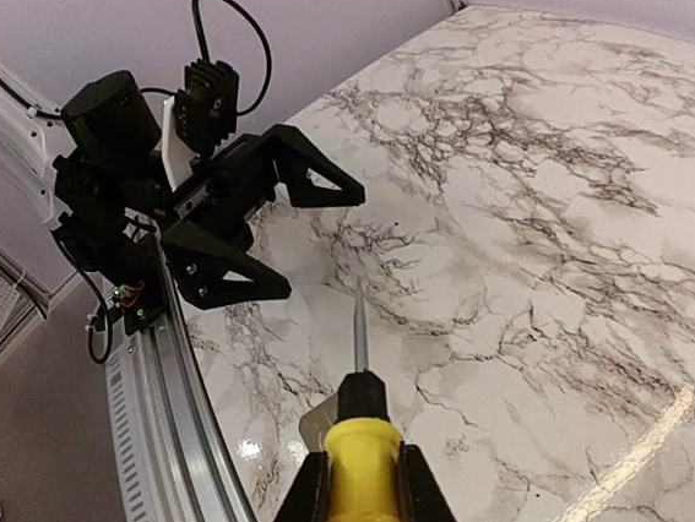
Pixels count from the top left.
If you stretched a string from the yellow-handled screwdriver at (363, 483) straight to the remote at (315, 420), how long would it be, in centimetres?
21.8 cm
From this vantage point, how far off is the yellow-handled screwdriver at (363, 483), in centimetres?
8.1 cm
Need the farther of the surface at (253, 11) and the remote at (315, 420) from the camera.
the surface at (253, 11)
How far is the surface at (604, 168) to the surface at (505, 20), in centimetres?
42.3 cm
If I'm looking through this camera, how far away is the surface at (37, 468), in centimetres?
39.1 cm
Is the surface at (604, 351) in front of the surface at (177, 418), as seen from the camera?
yes
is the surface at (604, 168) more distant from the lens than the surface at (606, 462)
yes
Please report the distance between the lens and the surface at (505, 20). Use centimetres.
59.8 cm
